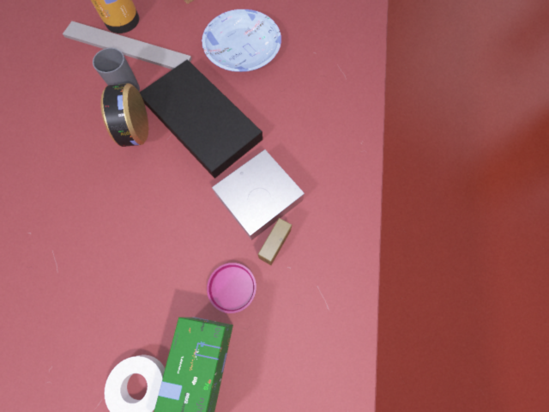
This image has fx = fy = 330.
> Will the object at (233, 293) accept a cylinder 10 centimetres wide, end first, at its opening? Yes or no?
no
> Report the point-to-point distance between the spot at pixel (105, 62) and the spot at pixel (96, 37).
11 centimetres
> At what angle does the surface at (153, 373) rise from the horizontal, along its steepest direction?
0°
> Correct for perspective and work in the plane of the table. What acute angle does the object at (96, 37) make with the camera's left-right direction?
20°
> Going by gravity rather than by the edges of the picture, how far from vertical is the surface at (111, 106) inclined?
72°
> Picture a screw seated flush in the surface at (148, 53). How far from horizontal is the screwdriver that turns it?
90°
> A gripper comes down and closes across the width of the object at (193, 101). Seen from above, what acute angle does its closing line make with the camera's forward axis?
47°
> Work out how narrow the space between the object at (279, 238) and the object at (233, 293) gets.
2 centimetres
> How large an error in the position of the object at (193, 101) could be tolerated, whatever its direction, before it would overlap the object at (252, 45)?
3 centimetres
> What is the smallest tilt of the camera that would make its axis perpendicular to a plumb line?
71°
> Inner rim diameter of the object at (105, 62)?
4 centimetres
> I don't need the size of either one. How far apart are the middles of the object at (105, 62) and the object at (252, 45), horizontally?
20 centimetres
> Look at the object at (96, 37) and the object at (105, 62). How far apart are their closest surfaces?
4 centimetres
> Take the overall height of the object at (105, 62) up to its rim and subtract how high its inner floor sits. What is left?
6 centimetres
